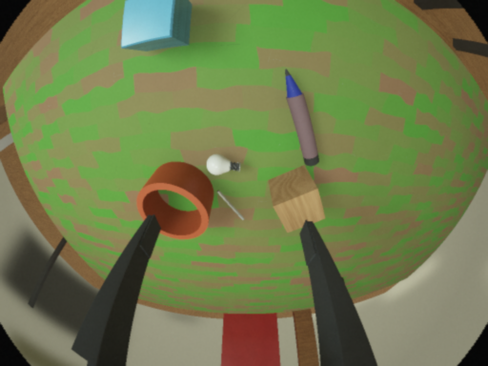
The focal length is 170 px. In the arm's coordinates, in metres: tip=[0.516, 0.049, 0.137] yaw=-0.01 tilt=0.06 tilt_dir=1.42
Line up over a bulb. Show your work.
Bulb: pixel (221, 165)
Spot straight below the gripper: (234, 166)
Error right in the image ≈ -0.013 m
Error up in the image ≈ 0.004 m
Image right, in the arm's axes = (cos(yaw), sin(yaw)) = (cos(-0.01), sin(-0.01)) = (1.000, -0.010)
Image up, in the arm's axes = (-sin(yaw), cos(yaw)) = (0.010, 1.000)
Move = error right × image right + error up × image up = -0.013 × (1.000, -0.010) + 0.004 × (0.010, 1.000) = (-0.013, 0.004) m
Target = tip + move = (0.516, 0.049) + (-0.013, 0.004) = (0.503, 0.053) m
Length of the move = √((-0.013)² + 0.004²) = 0.014 m
Already lined up (within 0.02 m)? 0.014 < 0.02, so yes
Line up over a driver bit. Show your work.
Driver bit: pixel (230, 205)
Spot straight below the gripper: (234, 166)
Error right in the image ≈ -0.006 m
Error up in the image ≈ -0.068 m
Image right, in the arm's axes = (cos(yaw), sin(yaw)) = (cos(-0.01), sin(-0.01)) = (1.000, -0.010)
Image up, in the arm's axes = (-sin(yaw), cos(yaw)) = (0.010, 1.000)
Move = error right × image right + error up × image up = -0.006 × (1.000, -0.010) + (-0.068) × (0.010, 1.000) = (-0.007, -0.068) m
Target = tip + move = (0.516, 0.049) + (-0.007, -0.068) = (0.509, -0.019) m
Length of the move = √((-0.007)² + (-0.068)²) = 0.068 m
Already lined up (within 0.02 m)? 0.068 ≥ 0.02, so no
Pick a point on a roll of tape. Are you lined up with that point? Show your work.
Roll of tape: pixel (183, 184)
Spot straight below the gripper: (234, 166)
Error right in the image ≈ -0.052 m
Error up in the image ≈ -0.008 m
Image right, in the arm's axes = (cos(yaw), sin(yaw)) = (cos(-0.01), sin(-0.01)) = (1.000, -0.010)
Image up, in the arm's axes = (-sin(yaw), cos(yaw)) = (0.010, 1.000)
Move = error right × image right + error up × image up = -0.052 × (1.000, -0.010) + (-0.008) × (0.010, 1.000) = (-0.052, -0.007) m
Target = tip + move = (0.516, 0.049) + (-0.052, -0.007) = (0.464, 0.042) m
Length of the move = √((-0.052)² + (-0.007)²) = 0.052 m
Lined up (within 0.02 m)? 0.052 ≥ 0.02, so no
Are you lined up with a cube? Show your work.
Cube: pixel (295, 198)
Spot straight below the gripper: (234, 166)
Error right in the image ≈ 0.065 m
Error up in the image ≈ -0.016 m
Image right, in the arm's axes = (cos(yaw), sin(yaw)) = (cos(-0.01), sin(-0.01)) = (1.000, -0.010)
Image up, in the arm's axes = (-sin(yaw), cos(yaw)) = (0.010, 1.000)
Move = error right × image right + error up × image up = 0.065 × (1.000, -0.010) + (-0.016) × (0.010, 1.000) = (0.065, -0.017) m
Target = tip + move = (0.516, 0.049) + (0.065, -0.017) = (0.581, 0.032) m
Length of the move = √(0.065² + (-0.017)²) = 0.067 m
Lined up (within 0.02 m)? 0.067 ≥ 0.02, so no
